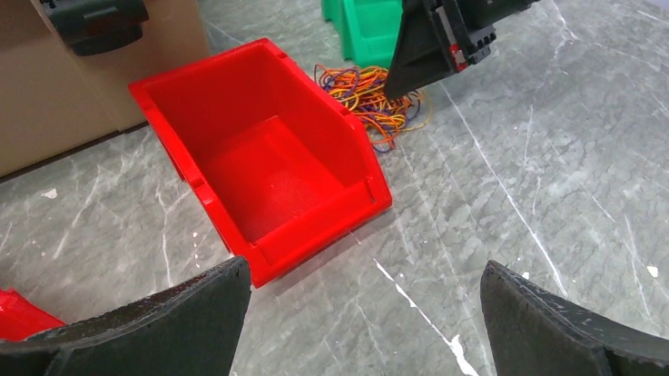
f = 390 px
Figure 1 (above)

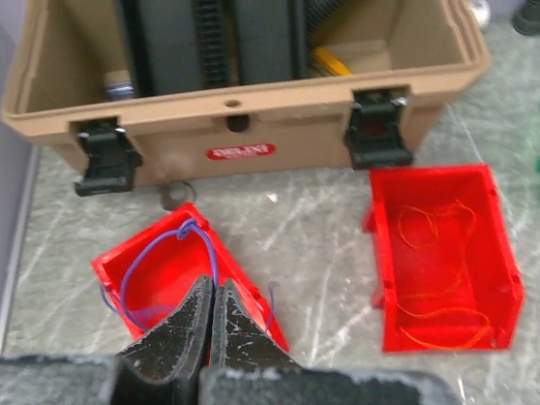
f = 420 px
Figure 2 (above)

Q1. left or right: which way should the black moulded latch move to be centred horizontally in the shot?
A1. right

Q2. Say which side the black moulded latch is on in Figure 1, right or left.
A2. left

